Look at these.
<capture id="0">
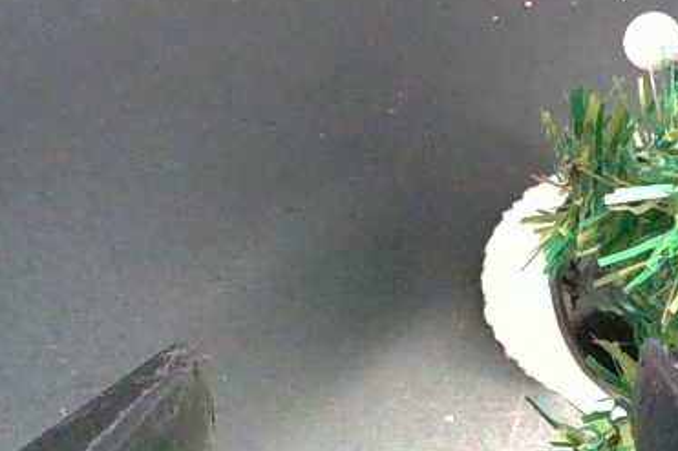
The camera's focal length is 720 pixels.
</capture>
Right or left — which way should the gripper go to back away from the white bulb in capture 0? Left.
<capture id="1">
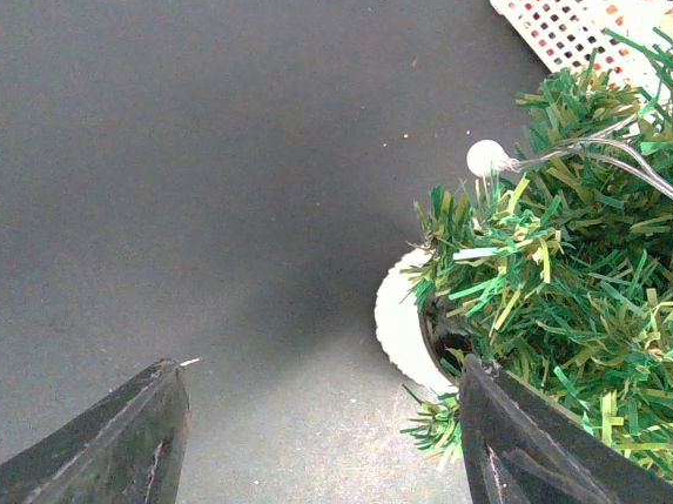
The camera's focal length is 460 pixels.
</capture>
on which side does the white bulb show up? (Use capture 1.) Right.
